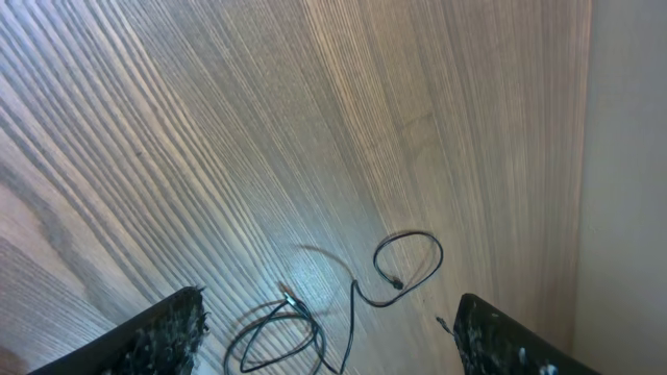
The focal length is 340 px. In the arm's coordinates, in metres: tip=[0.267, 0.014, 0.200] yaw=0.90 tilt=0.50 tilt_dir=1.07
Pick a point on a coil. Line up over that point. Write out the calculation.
Coil: at (281, 332)
Going straight down, the gripper lands at: (207, 142)
Error right in the picture ≈ 0.054 m
Error up in the picture ≈ -0.229 m
Picture right, in the arm's axes = (cos(yaw), sin(yaw)) = (cos(0.90), sin(0.90)) = (0.622, 0.783)
Picture up, in the arm's axes = (-sin(yaw), cos(yaw)) = (-0.783, 0.622)
Move = error right × picture right + error up × picture up = 0.054 × (0.622, 0.783) + (-0.229) × (-0.783, 0.622) = (0.213, -0.100) m
Target = tip + move = (0.267, 0.014) + (0.213, -0.100) = (0.480, -0.086) m
Length of the move = √(0.213² + (-0.100)²) = 0.235 m
Lined up already (within 0.02 m)? 0.235 ≥ 0.02, so no
